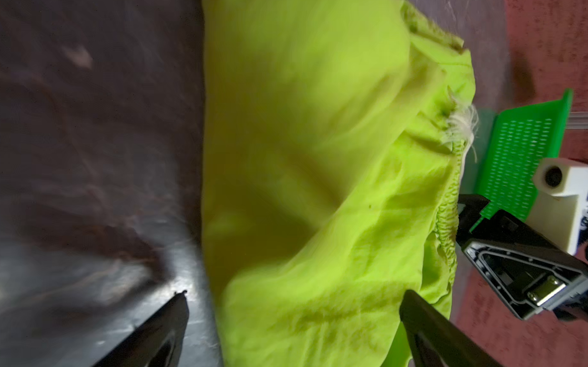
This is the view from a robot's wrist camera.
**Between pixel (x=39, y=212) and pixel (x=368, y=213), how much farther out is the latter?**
6.4 cm

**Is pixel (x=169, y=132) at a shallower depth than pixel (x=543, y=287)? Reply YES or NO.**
YES

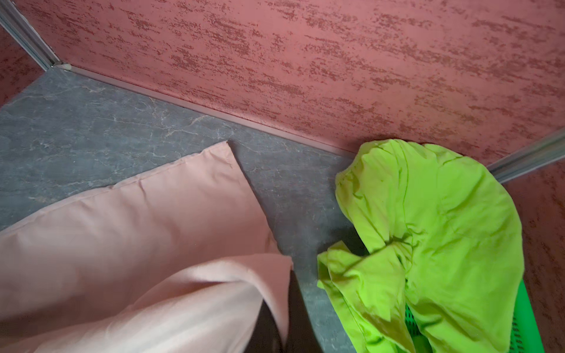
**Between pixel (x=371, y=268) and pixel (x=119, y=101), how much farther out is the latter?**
21.8 cm

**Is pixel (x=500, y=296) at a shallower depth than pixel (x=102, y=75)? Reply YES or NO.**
YES

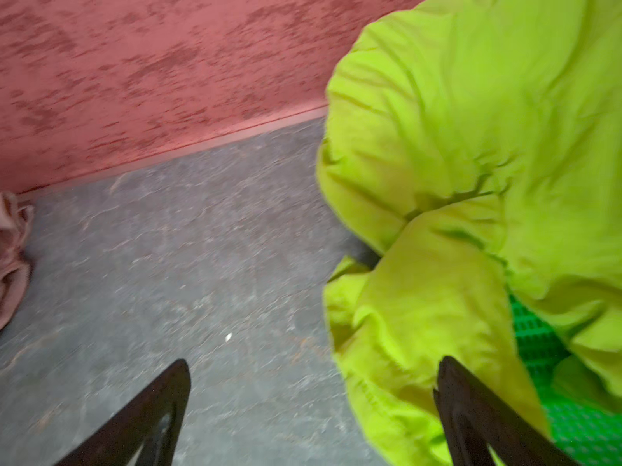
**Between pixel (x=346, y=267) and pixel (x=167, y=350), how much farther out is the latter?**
7.9 cm

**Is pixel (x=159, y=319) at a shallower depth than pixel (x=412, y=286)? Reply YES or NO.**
NO

